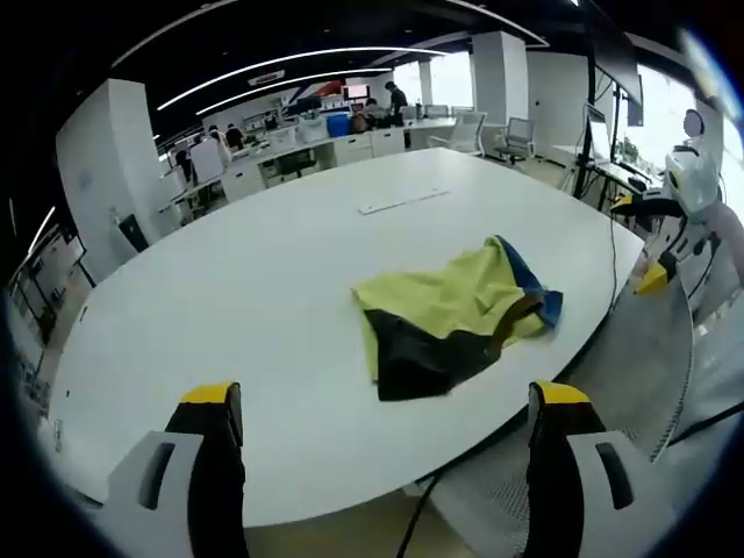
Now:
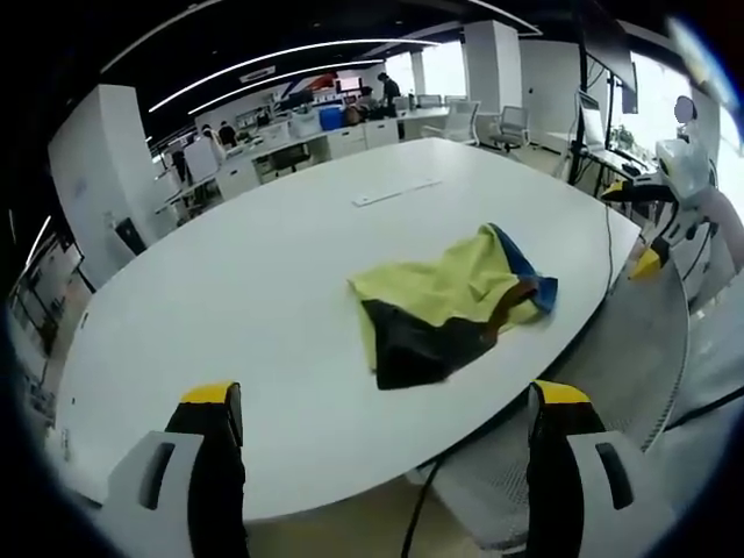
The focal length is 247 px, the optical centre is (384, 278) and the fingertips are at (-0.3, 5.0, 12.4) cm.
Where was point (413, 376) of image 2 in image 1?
[416, 388]
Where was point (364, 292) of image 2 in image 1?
[367, 301]
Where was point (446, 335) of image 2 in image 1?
[451, 348]
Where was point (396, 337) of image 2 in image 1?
[401, 349]
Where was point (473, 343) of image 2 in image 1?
[477, 357]
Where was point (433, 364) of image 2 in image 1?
[437, 377]
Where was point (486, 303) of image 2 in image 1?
[491, 317]
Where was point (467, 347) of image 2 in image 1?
[472, 360]
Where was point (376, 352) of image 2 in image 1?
[378, 363]
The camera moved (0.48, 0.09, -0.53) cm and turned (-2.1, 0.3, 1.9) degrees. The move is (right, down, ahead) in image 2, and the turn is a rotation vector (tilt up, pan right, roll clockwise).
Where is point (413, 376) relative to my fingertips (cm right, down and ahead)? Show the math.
Same point in image 1: (416, 388)
Lens distortion: small
Without the rotation = (416, 388) rotated by (2.1, -0.3, -1.9) degrees = (418, 376)
Shift in x = 418 - 413 = 5 px, too small to triangulate
Depth ≈ 28.1 cm
Right of the camera ≈ 3.4 cm
Down from the camera ≈ 11.8 cm
From the fingertips = (right, down, depth) - fingertips = (3.4, 11.8, 28.1) - (-0.3, 5.0, 12.4) = (3.7, 6.8, 15.7) cm
Between the fingers? no
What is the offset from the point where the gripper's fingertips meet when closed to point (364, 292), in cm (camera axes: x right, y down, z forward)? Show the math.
Same point in image 1: (367, 301)
Lens distortion: small
Without the rotation = (367, 301) rotated by (2.1, -0.3, -1.9) degrees = (366, 292)
Shift in x = 366 - 364 = 2 px, too small to triangulate
Depth ≈ 37.0 cm
Right of the camera = (x - centre x) × depth / focal length = (364 - 384) × 37.0 / 247 = -3.0 cm
Down from the camera = (y - centre y) × depth / focal length = (292 - 278) × 37.0 / 247 = 2.1 cm
From the fingertips = (right, down, depth) - fingertips = (-3.0, 2.1, 37.0) - (-0.3, 5.0, 12.4) = (-2.7, -2.9, 24.6) cm
Between the fingers? no
